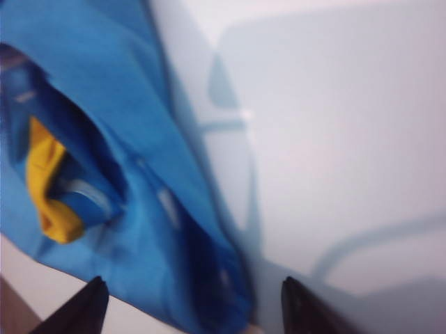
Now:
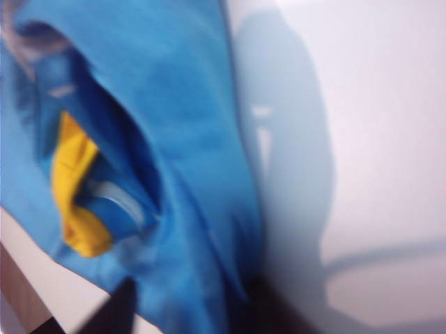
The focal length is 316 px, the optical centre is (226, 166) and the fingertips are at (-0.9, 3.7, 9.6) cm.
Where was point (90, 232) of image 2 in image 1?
[64, 219]
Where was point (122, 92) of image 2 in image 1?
[73, 90]
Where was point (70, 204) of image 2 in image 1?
[44, 197]
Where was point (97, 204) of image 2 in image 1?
[68, 197]
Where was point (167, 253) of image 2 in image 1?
[137, 239]
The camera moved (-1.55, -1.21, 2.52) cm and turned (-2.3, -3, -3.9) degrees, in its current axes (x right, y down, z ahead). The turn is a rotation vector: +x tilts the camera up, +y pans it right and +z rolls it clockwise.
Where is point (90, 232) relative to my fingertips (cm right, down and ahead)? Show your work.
Same point in image 1: (64, 219)
Lens distortion: small
With the camera's turn undone = (64, 219) rotated by (2.3, 3, 3.9) degrees = (82, 195)
Parallax in y = 195 - 232 = -37 px
Pixels from centre = 195 - 166 = 29 px
Depth = (focal length * move down - pixels from centre * move ahead) / parallax = (316 * (-1.21) - 29 * 2.52) / (-37) = (-382.36 - 73.08) / (-37) = -455.44 / (-37) = 12.3 cm
Right of the camera = (x - centre x) * depth / focal length = (90 - 226) * 12.3 / 316 = -5.3 cm
Down from the camera = (y - centre y) * depth / focal length = (232 - 166) * 12.3 / 316 = 2.6 cm
From the fingertips = (right, down, depth) - fingertips = (-5.3, 2.6, 12.3) - (-0.9, 3.7, 9.6) = (-4.4, -1.1, 2.7) cm
Between the fingers? no
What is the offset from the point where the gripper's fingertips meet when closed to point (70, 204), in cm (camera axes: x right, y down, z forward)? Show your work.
Same point in image 1: (44, 197)
Lens distortion: small
With the camera's turn undone = (44, 197) rotated by (2.3, 3, 3.9) degrees = (65, 172)
Parallax in y = 172 - 204 = -32 px
Pixels from centre = 172 - 166 = 6 px
Depth = (focal length * move down - pixels from centre * move ahead) / parallax = (316 * (-1.21) - 6 * 2.52) / (-32) = (-382.36 - 15.12) / (-32) = -397.48 / (-32) = 12.4 cm
Right of the camera = (x - centre x) * depth / focal length = (70 - 226) * 12.4 / 316 = -6.1 cm
Down from the camera = (y - centre y) * depth / focal length = (204 - 166) * 12.4 / 316 = 1.5 cm
From the fingertips = (right, down, depth) - fingertips = (-6.1, 1.5, 12.4) - (-0.9, 3.7, 9.6) = (-5.2, -2.2, 2.8) cm
Between the fingers? no
